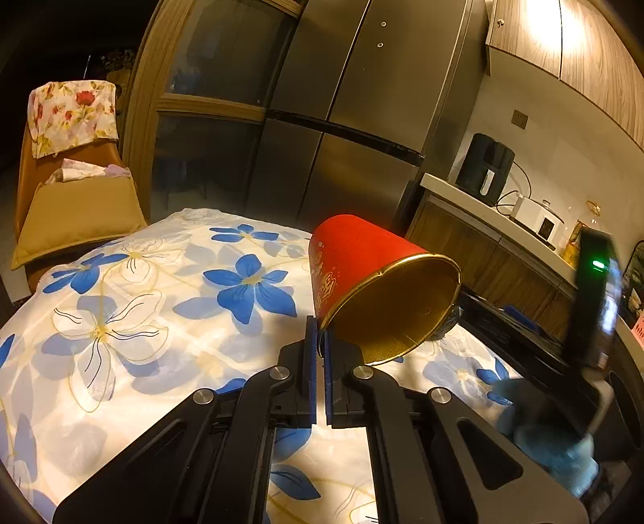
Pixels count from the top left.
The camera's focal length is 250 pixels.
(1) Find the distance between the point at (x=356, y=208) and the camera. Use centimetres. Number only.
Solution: 82.9
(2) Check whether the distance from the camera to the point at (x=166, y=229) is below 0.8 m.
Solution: yes
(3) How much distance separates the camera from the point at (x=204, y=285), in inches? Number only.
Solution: 8.7
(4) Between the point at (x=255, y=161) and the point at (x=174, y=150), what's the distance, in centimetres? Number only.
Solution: 38.5
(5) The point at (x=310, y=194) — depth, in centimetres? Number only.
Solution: 91.9
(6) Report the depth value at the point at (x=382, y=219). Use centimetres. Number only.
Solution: 78.9
